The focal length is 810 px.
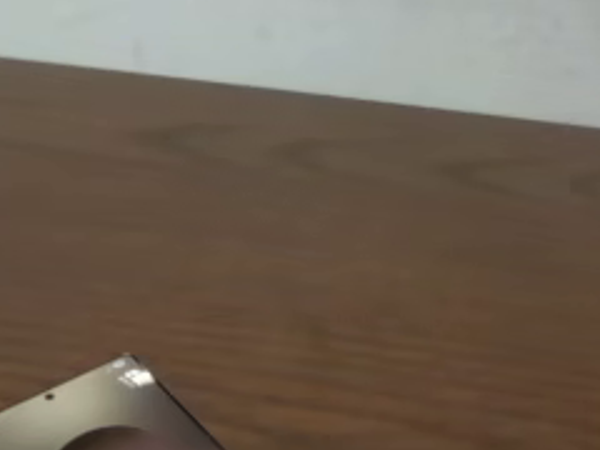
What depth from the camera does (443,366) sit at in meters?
0.377

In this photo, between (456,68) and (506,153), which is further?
(456,68)

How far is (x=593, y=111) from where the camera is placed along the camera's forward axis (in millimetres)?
651

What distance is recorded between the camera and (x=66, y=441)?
0.982 feet

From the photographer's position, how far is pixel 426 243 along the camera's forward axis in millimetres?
463

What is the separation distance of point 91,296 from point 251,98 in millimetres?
255

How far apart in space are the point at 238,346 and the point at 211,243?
82 mm

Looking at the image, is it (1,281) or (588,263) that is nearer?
(1,281)

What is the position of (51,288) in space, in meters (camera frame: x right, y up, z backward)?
(-0.115, -0.029, -0.383)

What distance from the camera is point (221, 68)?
0.609m

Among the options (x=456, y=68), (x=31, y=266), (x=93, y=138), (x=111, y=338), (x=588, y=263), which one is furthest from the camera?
(x=456, y=68)

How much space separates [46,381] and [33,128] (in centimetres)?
22.1

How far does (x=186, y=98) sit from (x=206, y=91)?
0.020 m

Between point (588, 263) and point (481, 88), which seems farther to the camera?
point (481, 88)

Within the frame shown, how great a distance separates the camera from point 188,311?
38.3 cm

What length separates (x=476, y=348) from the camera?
39.1 centimetres

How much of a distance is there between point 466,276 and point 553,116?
26.5 centimetres

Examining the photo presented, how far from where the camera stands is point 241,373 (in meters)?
0.354

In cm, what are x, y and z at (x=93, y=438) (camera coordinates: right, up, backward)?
(-7.5, -7.8, -30.2)

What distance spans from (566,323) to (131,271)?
0.223 meters

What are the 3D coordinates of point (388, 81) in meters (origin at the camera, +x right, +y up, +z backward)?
(0.069, 0.111, -0.624)

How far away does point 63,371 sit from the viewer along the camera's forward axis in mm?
341

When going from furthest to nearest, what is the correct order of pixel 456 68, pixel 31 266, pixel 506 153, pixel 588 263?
pixel 456 68 > pixel 506 153 > pixel 588 263 > pixel 31 266
